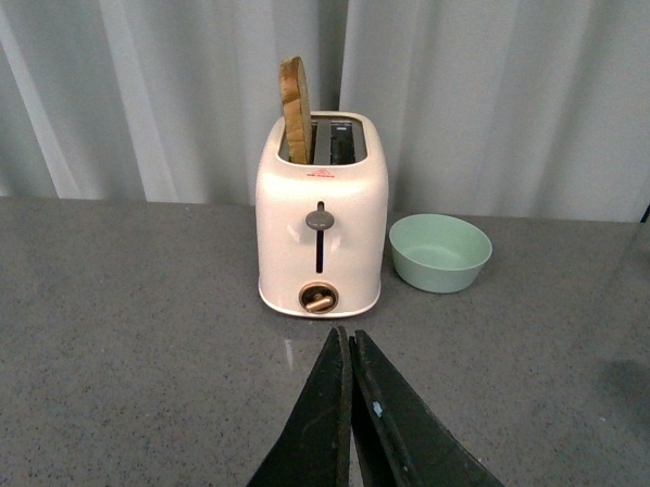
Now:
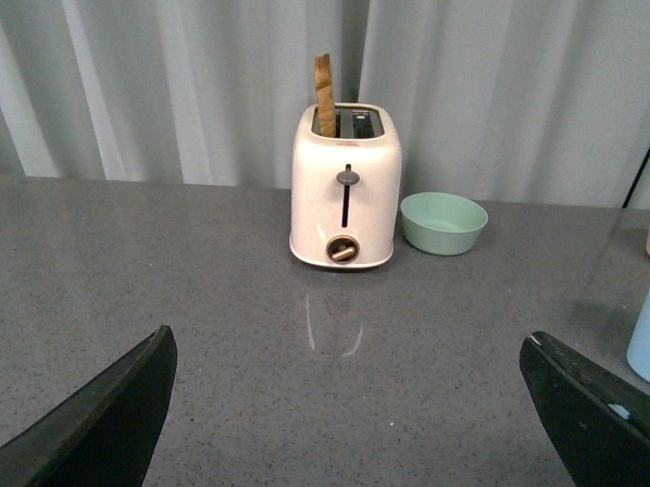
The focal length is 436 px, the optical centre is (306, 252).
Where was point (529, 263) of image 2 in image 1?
[540, 300]
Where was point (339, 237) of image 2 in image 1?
[314, 285]
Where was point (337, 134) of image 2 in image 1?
[311, 155]
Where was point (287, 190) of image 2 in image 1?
hidden
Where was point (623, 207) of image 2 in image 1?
[643, 220]
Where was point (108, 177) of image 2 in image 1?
[60, 195]
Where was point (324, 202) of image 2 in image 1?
[295, 245]
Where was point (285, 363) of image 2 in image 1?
[244, 458]
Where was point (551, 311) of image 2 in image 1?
[569, 369]
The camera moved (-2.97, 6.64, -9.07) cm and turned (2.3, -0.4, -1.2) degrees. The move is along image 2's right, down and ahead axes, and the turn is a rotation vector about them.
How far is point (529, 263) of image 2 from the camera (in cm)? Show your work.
Match in image 1: (540, 300)
Lens distortion: small
With the camera's turn undone = (540, 300) rotated by (-2.3, 0.4, 1.2) degrees = (544, 323)
Parallax in y = 323 - 263 = 60 px
Pixels from centre = 323 - 252 = 71 px
Depth = (focal length · move down - pixels from centre · move ahead) / parallax = (436 · 6.64 - 71 · (-9.07)) / 60 = (2895.04 - (-643.97)) / 60 = 3539.01 / 60 = 59.0 cm
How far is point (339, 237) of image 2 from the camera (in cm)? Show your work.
Match in image 1: (314, 285)
Lens distortion: small
With the camera's turn undone = (314, 285) rotated by (-2.3, 0.4, 1.2) degrees = (316, 303)
Parallax in y = 303 - 237 = 66 px
Pixels from centre = 303 - 252 = 51 px
Depth = (focal length · move down - pixels from centre · move ahead) / parallax = (436 · 6.64 - 51 · (-9.07)) / 66 = (2895.04 - (-462.57)) / 66 = 3357.61 / 66 = 50.9 cm
